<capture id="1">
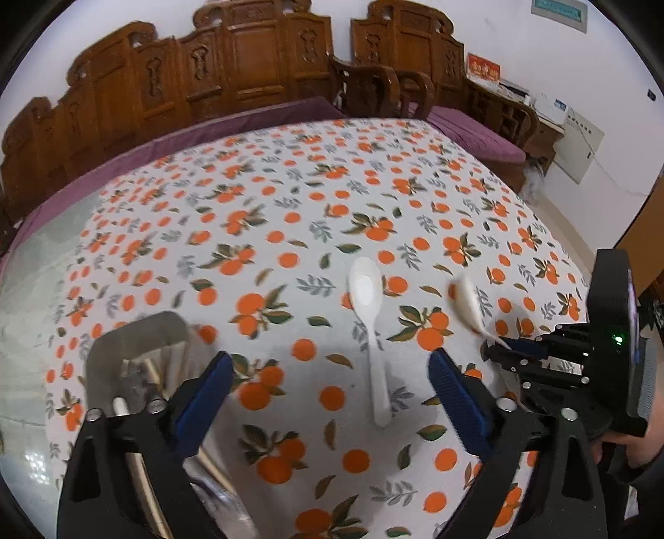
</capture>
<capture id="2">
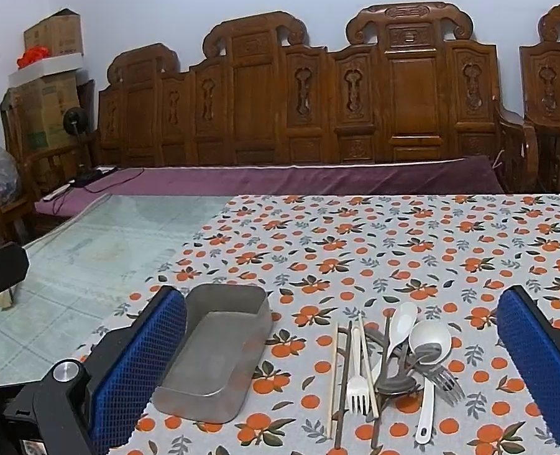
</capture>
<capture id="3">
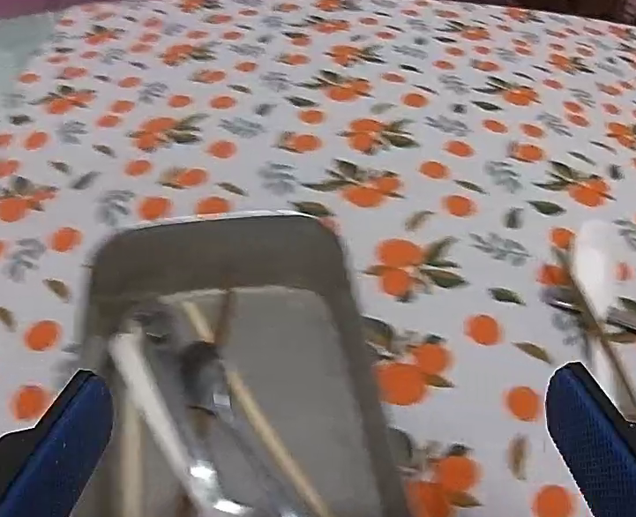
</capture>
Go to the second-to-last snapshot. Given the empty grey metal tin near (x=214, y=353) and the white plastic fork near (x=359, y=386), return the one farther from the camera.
the empty grey metal tin
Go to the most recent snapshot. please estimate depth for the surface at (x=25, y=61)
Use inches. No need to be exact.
19 inches
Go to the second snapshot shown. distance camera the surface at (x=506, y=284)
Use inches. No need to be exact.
20 inches
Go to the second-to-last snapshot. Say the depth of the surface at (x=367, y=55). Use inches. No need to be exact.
55 inches
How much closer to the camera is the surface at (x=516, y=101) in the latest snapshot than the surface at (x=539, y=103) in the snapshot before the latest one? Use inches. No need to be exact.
28 inches
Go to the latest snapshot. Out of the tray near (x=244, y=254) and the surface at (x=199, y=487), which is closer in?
the surface at (x=199, y=487)
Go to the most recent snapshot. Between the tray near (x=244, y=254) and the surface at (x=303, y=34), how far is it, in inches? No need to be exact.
14 inches
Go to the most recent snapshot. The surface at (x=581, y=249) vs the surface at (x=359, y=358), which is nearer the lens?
the surface at (x=359, y=358)
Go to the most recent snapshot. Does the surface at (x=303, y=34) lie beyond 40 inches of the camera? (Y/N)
N
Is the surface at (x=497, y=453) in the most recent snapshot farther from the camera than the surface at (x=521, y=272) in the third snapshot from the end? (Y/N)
N
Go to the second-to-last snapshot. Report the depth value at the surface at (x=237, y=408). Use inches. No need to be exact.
16 inches
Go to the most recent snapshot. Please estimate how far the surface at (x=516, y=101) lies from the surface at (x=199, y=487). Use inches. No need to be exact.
16 inches
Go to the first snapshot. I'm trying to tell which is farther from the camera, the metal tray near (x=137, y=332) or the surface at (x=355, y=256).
the surface at (x=355, y=256)
